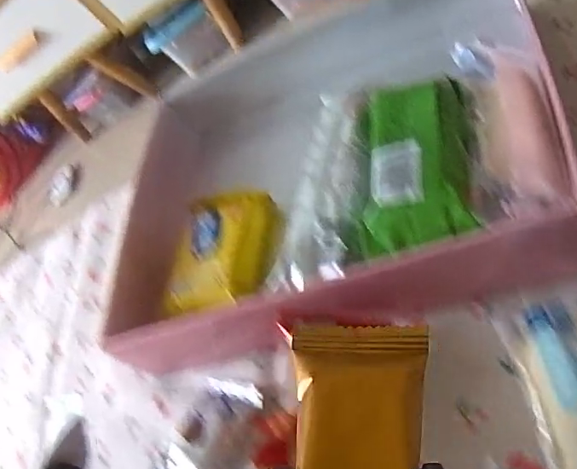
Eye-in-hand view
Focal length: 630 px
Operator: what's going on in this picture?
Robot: an open box with several wrapped packets in it sits on a floral cloth, with more packets lying around it and some furniture legs in the background.
Operator: What's the camera depth reading for the gold bar wrapper located at (357, 464)?
Robot: 122 mm.
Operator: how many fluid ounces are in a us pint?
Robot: there are 16 us fluid ounces in a us pint.
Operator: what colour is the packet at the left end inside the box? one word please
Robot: yellow
Operator: Tell me whether the point at (564, 369) is closer to the camera than the pink box located at (349, 302). Reply YES or NO.
Robot: YES.
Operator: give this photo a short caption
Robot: packets in and around an open box
Operator: Camera distance of the point at (284, 359)?
Robot: 309 mm.
